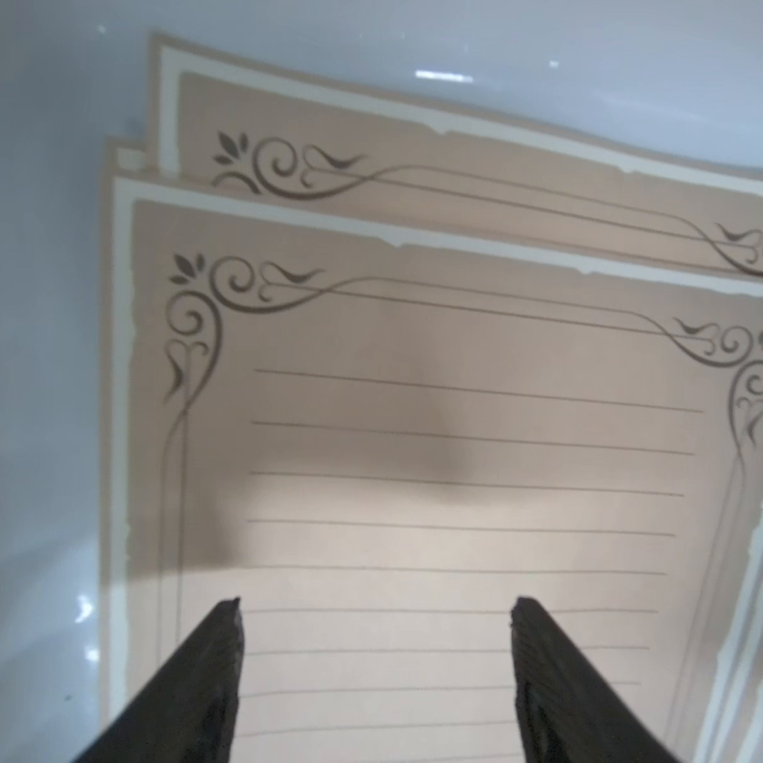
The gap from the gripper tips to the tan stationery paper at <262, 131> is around 4.0 inches.
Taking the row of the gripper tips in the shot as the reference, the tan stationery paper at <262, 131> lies above it.
